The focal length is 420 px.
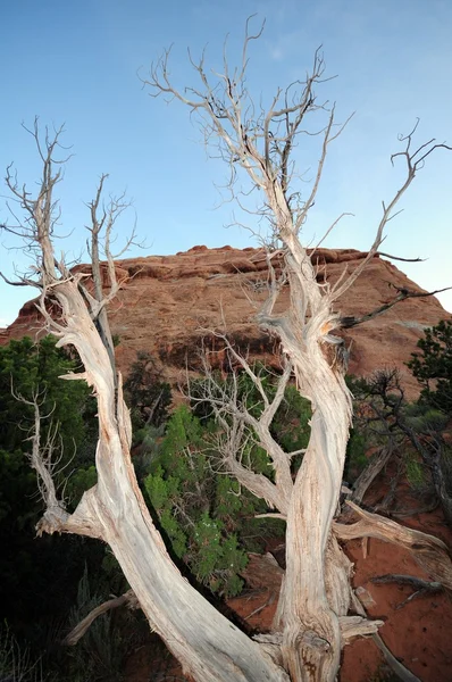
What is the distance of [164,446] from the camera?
7.02m

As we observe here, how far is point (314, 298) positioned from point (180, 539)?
4193 mm

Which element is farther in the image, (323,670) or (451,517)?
(451,517)

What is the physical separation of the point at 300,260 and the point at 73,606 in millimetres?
5452

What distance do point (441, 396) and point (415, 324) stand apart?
23820 mm

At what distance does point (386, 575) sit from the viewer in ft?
19.7

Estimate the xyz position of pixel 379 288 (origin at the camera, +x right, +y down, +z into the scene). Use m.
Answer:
(12.89, -4.42, 34.91)

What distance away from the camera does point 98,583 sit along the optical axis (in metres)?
6.35

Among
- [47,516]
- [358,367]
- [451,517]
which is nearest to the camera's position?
[47,516]

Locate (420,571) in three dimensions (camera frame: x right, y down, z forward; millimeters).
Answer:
(2909, 3434, 6223)

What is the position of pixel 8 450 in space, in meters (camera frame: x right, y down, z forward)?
(-3.10, 1.56, 5.94)

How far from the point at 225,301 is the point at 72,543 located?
1101 inches

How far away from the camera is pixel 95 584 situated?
636 cm

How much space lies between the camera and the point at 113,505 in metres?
3.41

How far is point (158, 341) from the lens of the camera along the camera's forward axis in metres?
28.5

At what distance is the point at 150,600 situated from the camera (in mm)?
3195

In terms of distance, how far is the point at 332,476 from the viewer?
10.9 ft

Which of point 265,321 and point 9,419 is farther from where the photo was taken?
point 9,419

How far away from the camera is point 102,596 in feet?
19.9

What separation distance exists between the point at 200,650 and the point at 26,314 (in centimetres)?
4229

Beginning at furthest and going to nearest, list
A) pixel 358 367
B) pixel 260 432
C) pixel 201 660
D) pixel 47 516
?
pixel 358 367 → pixel 260 432 → pixel 47 516 → pixel 201 660

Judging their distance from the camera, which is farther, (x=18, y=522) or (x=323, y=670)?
(x=18, y=522)

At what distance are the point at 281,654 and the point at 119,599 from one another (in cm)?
235
